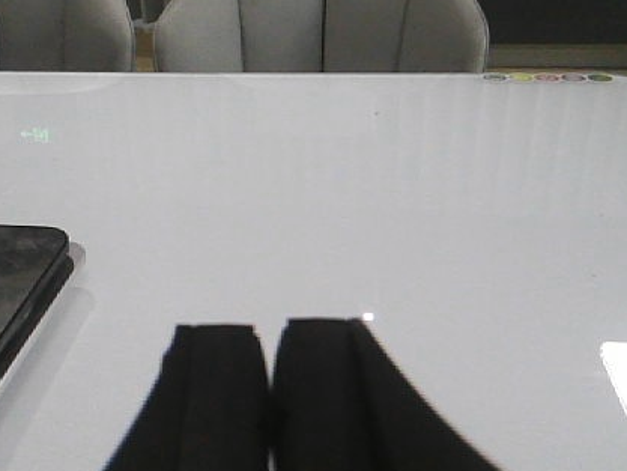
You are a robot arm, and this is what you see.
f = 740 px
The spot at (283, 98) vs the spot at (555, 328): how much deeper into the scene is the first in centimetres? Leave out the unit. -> 34.6
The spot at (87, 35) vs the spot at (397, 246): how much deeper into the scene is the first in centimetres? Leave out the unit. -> 55.6
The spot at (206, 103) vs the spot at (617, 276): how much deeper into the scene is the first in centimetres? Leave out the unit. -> 28.5
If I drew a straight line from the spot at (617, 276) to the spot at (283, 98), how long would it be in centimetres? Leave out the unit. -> 40.9
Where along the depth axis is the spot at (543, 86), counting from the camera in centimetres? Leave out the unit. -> 81.4
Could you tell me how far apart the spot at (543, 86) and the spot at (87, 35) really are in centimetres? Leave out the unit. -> 65.6
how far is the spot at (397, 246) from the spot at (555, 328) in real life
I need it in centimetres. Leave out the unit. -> 11.9
